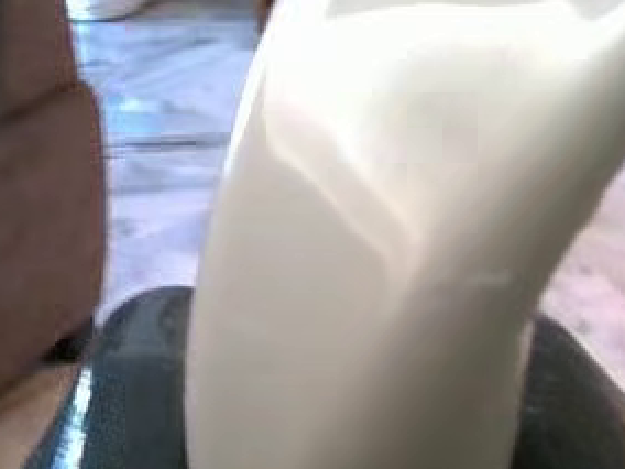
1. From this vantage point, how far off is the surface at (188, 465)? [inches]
Maybe 2.6 inches.
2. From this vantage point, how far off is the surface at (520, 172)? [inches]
Maybe 3.5 inches.
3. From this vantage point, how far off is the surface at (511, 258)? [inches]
Maybe 3.5 inches.
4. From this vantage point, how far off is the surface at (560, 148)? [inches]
Maybe 3.5 inches.
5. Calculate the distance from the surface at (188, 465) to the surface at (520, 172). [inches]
That's roughly 1.7 inches.
